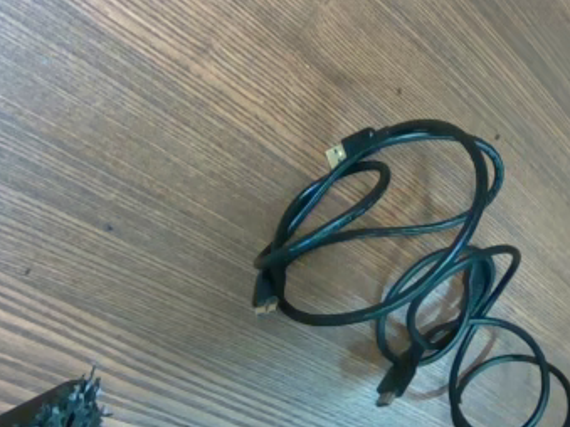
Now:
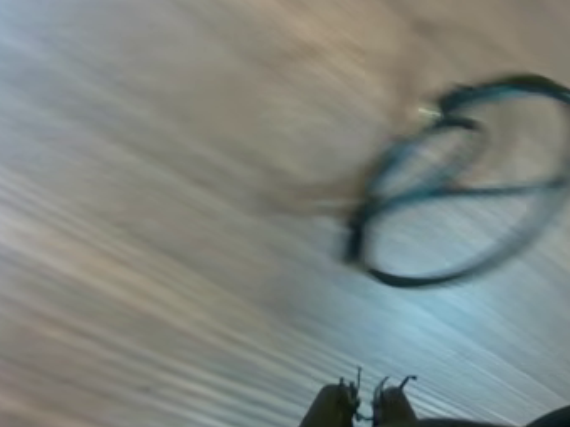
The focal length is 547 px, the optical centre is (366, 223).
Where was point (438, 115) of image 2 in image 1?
[348, 156]
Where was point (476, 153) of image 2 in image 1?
[387, 193]
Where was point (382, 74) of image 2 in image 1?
[291, 118]
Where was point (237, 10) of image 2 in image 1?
[142, 58]
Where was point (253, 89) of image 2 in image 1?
[159, 134]
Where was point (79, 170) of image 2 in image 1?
out of view
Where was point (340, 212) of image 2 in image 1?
[253, 253]
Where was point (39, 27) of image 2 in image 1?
out of view
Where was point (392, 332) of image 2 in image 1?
[310, 369]
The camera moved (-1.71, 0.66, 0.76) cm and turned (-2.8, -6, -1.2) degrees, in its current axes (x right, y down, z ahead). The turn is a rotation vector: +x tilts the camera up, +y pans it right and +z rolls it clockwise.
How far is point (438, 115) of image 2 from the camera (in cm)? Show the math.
In image 1: (348, 156)
Lens distortion: small
Without the rotation = (348, 156) rotated by (2.8, 6, 1.2) degrees = (407, 129)
Parallax in x = 407 - 438 = -31 px
Pixels from centre = 407 - 366 = 41 px
Depth = (focal length · move right - pixels from centre · move ahead) / parallax = (547 · (-1.71) - 41 · 0.76) / (-31) = (-935.37 - 31.16) / (-31) = -966.53 / (-31) = 31.2 cm
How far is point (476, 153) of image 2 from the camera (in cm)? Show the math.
In image 1: (387, 193)
Lens distortion: small
Without the rotation = (387, 193) rotated by (2.8, 6, 1.2) degrees = (446, 167)
Parallax in x = 446 - 476 = -30 px
Pixels from centre = 446 - 366 = 80 px
Depth = (focal length · move right - pixels from centre · move ahead) / parallax = (547 · (-1.71) - 80 · 0.76) / (-30) = (-935.37 - 60.8) / (-30) = -996.17 / (-30) = 33.2 cm
